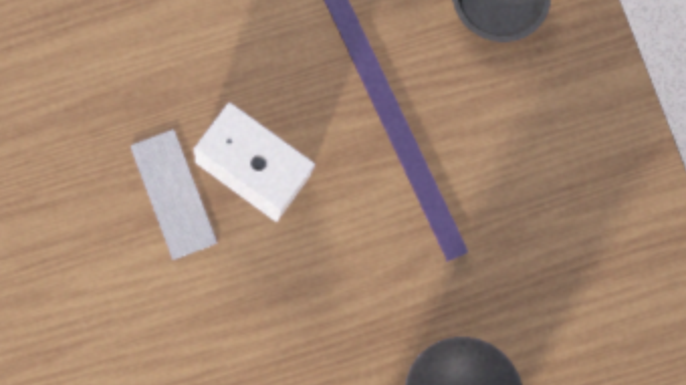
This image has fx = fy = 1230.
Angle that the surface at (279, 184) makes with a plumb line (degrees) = 89 degrees
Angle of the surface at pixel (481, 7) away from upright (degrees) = 90 degrees
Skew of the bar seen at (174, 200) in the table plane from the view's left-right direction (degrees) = 68 degrees
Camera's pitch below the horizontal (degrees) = 80 degrees
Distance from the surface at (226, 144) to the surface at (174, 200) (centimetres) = 6 centimeters
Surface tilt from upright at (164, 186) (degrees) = 90 degrees
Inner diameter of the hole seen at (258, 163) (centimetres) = 1 centimeter
